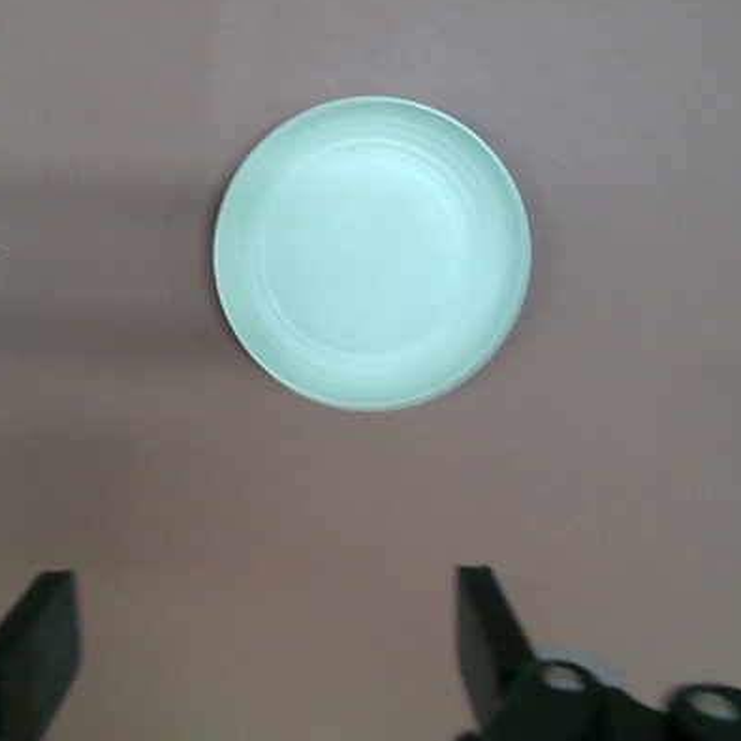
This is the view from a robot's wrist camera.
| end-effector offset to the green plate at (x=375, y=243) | right: 58 mm; up: 74 mm; forward: 380 mm |
